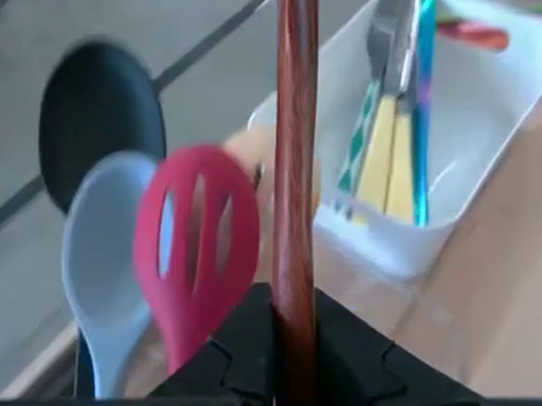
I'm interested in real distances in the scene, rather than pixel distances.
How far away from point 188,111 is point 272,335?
1.716 m

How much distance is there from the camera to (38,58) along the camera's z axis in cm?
202.2

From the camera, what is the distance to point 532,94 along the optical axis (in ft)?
1.104

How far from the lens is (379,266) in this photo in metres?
0.302

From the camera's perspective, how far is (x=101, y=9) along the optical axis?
219.1 cm

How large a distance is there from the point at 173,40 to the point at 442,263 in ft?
6.276

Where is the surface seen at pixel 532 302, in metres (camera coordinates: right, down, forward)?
(0.164, 0.062, 0.293)

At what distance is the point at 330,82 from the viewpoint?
1.147ft

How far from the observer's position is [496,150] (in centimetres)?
35.9

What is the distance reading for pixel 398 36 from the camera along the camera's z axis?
344 mm

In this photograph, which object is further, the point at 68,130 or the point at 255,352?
the point at 68,130

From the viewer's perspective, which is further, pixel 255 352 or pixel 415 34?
pixel 415 34

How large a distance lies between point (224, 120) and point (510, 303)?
1.466 metres

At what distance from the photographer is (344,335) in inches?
3.08

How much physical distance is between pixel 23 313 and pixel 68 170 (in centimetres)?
126.0

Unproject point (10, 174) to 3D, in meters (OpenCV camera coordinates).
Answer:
(-0.956, -0.104, 1.630)

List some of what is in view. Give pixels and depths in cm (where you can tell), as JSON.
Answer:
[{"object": "red slotted spoon", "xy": [198, 244]}, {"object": "grey spoon", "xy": [108, 256]}, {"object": "black spoon", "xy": [101, 108], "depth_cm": 25.5}]
